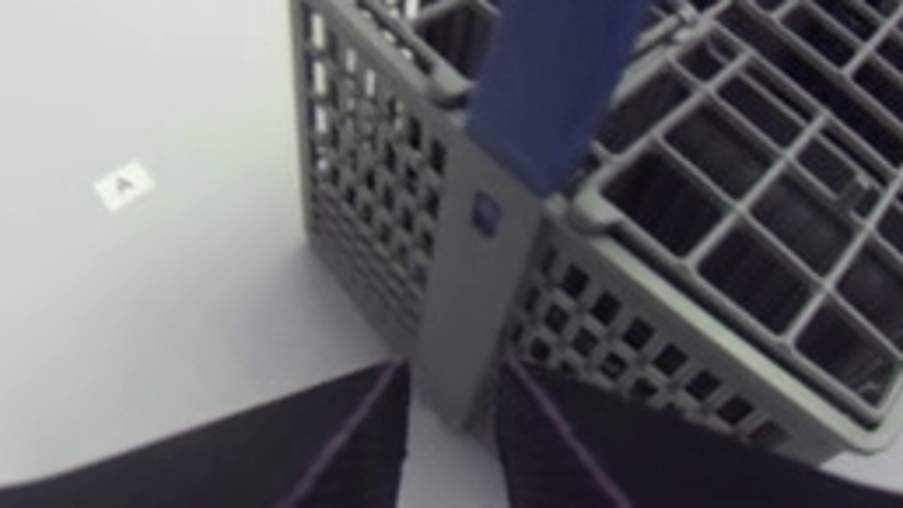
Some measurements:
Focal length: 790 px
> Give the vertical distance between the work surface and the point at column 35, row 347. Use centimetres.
about 0.0 cm
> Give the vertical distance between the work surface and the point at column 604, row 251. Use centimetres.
about 11.7 cm
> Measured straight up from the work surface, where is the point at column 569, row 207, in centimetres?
about 11.9 cm
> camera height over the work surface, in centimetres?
about 21.4 cm
